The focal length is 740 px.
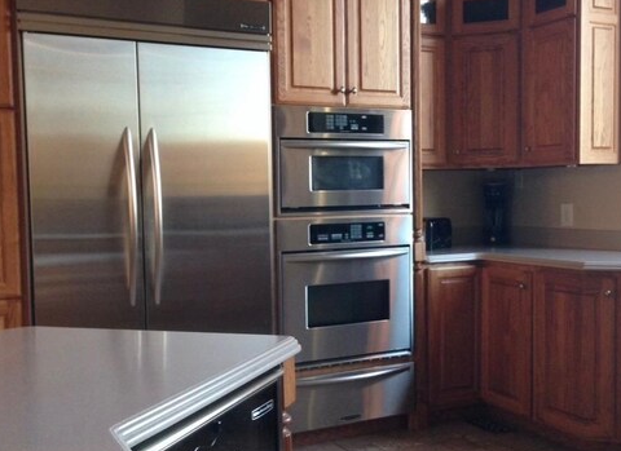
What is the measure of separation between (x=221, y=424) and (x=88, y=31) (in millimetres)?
1968

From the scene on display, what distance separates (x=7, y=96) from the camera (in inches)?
110

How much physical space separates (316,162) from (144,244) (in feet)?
2.88

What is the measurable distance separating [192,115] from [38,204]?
71 cm

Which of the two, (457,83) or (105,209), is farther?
(457,83)

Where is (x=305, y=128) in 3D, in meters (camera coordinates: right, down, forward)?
(-0.02, -0.44, 3.33)

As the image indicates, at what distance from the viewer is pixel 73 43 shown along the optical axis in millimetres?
2861

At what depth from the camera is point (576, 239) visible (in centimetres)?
387

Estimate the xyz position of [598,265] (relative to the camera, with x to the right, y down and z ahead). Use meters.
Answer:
(1.21, 0.17, 3.07)

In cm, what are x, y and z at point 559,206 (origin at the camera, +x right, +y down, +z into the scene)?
(135, -11, 398)

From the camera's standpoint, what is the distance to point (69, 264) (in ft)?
9.47

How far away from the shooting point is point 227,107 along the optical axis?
3158 mm

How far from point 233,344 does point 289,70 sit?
1.90m

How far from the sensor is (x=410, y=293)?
3.58 meters

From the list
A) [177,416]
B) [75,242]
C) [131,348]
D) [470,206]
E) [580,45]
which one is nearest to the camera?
[177,416]

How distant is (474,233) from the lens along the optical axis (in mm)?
4358

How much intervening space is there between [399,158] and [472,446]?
1391mm

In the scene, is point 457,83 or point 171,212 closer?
point 171,212

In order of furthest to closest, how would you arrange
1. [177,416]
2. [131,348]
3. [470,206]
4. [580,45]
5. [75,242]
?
[470,206], [580,45], [75,242], [131,348], [177,416]

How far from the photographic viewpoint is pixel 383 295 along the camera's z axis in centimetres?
354

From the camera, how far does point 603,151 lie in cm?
357

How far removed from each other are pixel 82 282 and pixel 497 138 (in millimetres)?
2226

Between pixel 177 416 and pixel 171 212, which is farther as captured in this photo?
pixel 171 212
